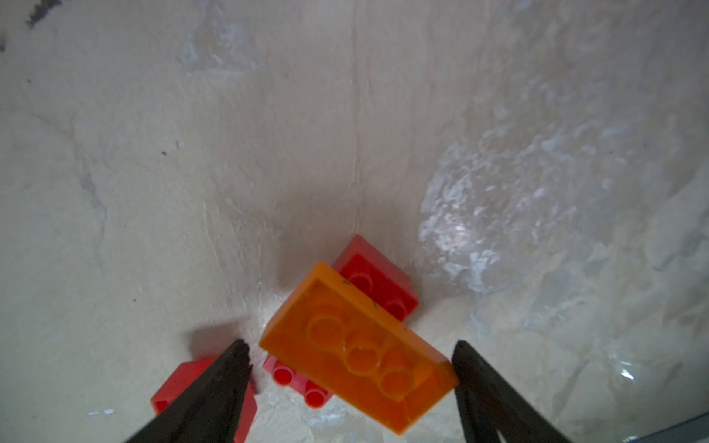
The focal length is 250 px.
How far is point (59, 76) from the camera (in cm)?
9.9
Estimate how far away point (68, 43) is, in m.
0.096
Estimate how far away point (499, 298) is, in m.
0.114
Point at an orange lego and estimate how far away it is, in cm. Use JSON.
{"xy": [331, 333], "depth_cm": 8.0}
